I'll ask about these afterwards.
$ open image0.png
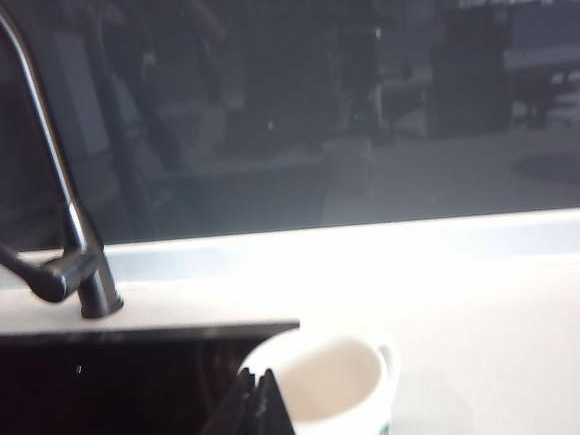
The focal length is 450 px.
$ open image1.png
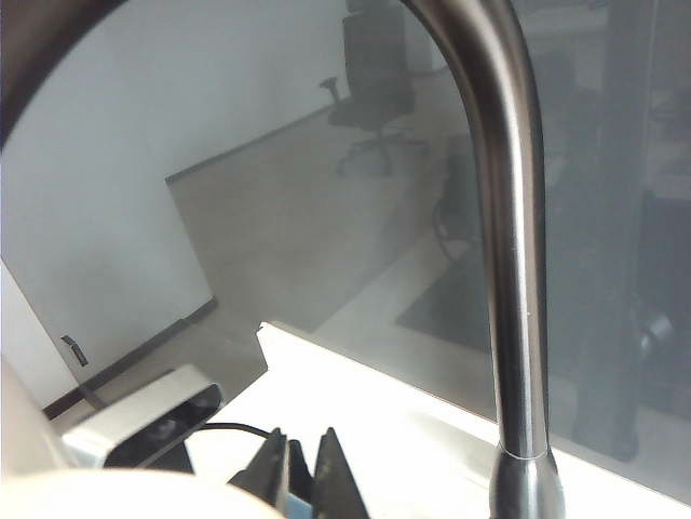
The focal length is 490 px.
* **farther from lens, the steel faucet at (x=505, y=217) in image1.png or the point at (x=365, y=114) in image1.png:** point at (x=365, y=114) in image1.png
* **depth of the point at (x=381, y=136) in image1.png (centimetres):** 30.6
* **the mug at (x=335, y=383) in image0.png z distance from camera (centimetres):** 28.7
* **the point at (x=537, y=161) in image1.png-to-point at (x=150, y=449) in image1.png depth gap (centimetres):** 6.3
